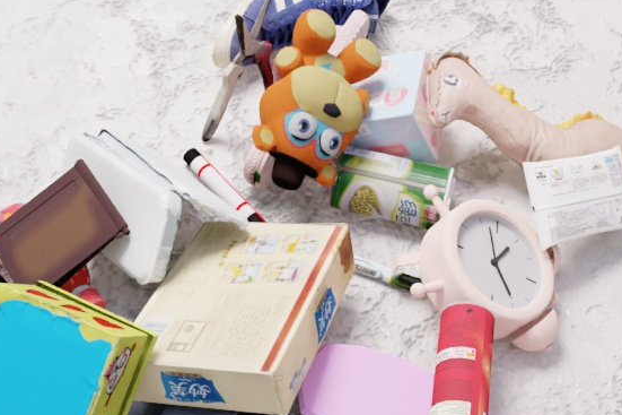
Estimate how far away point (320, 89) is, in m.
0.977
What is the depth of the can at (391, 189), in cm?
107.2
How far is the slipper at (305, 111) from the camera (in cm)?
112.2
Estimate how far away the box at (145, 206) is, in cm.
100.5
